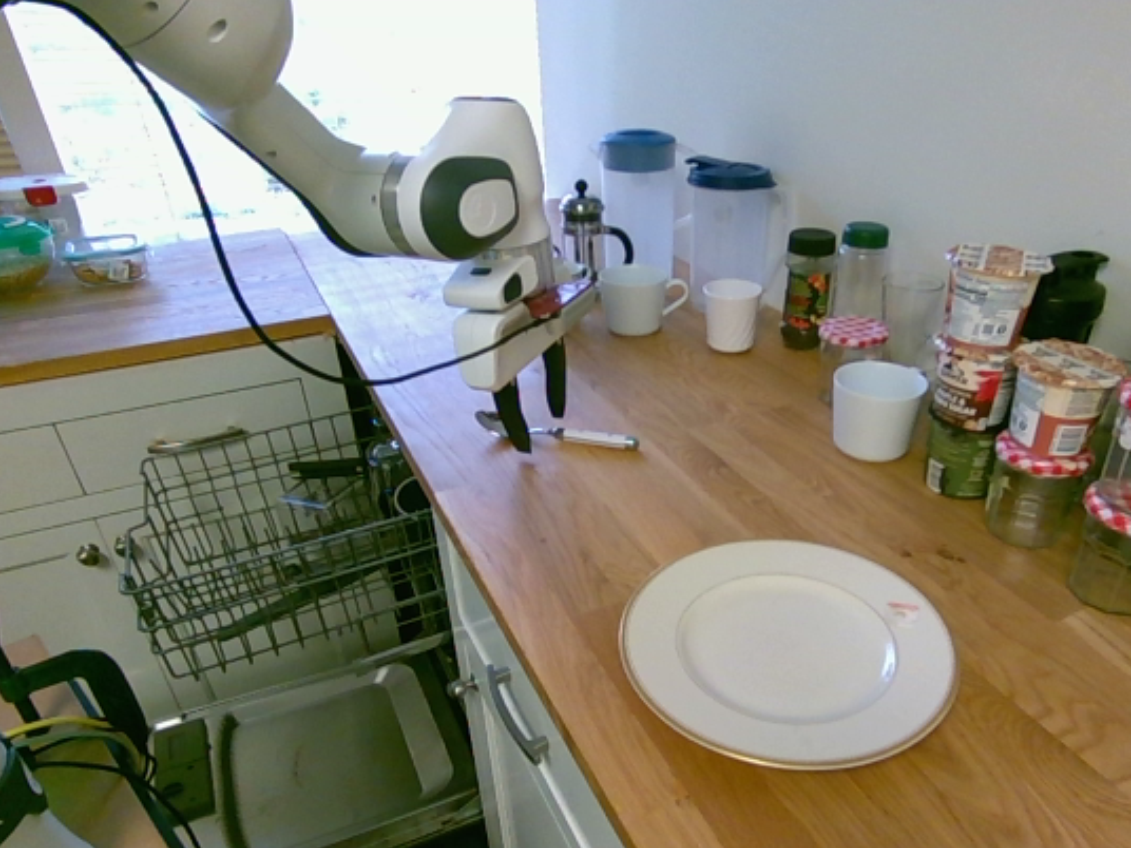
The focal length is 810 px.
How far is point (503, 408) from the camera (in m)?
0.862
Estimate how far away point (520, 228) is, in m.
0.777
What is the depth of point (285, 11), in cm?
52.7
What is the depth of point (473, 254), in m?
0.725
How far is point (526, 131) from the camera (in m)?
0.749
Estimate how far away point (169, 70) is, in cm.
51.3
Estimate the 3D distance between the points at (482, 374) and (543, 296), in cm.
11.0
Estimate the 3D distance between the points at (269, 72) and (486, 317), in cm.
27.6
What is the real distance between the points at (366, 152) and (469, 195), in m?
0.116
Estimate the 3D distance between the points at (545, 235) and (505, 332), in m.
0.102
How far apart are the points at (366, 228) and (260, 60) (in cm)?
20.5
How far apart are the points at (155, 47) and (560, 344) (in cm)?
48.2
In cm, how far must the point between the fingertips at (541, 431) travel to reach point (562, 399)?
4.7
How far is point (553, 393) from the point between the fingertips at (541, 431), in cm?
4.9
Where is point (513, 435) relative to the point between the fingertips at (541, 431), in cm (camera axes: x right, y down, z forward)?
-2.3, 0.9, -4.9
